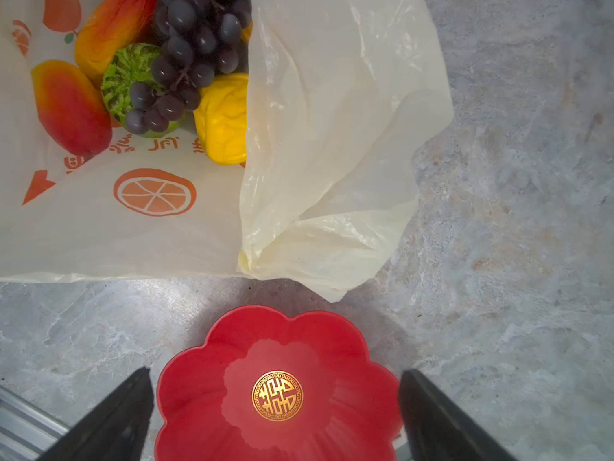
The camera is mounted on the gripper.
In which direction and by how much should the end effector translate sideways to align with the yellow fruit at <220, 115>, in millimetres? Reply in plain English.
To line the gripper up with the yellow fruit at <220, 115>, it needs to move 42 mm left.
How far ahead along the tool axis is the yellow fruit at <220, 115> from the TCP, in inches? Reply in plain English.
Counting only the direction the gripper points, the yellow fruit at <220, 115> is ahead of the jaw tips by 6.8 in.
